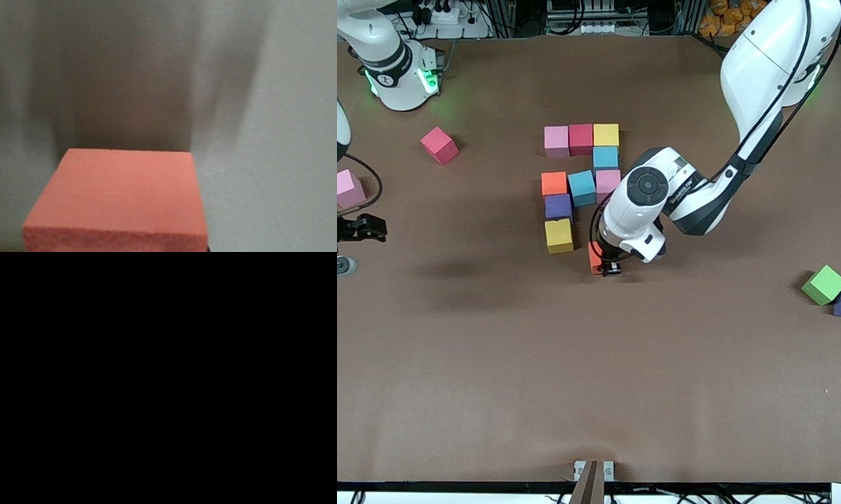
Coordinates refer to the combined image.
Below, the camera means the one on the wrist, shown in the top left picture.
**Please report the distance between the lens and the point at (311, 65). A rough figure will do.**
Estimated at 16 centimetres.

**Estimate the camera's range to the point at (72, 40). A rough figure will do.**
It's roughly 15 centimetres from the lens.

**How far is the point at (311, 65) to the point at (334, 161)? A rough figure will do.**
It's about 5 centimetres.

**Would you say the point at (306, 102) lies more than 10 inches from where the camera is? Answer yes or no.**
No

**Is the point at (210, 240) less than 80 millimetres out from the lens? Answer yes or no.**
No

